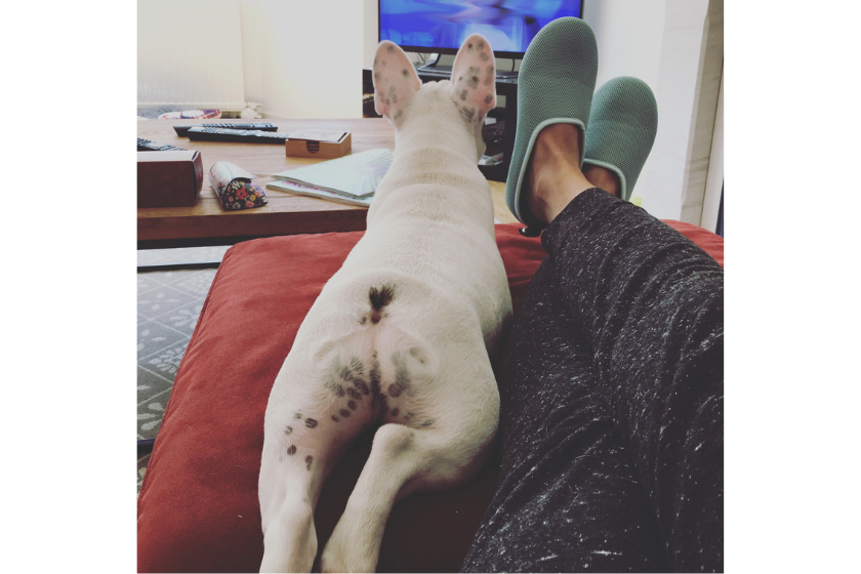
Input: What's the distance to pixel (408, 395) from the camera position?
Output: approx. 50.3 centimetres
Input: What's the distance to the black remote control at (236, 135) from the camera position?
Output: approx. 118.6 centimetres
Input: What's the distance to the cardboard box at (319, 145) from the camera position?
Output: approx. 110.4 centimetres
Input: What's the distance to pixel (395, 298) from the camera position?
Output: approx. 51.1 centimetres
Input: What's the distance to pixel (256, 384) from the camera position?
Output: approx. 58.5 centimetres
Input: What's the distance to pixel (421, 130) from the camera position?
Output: approx. 79.9 centimetres
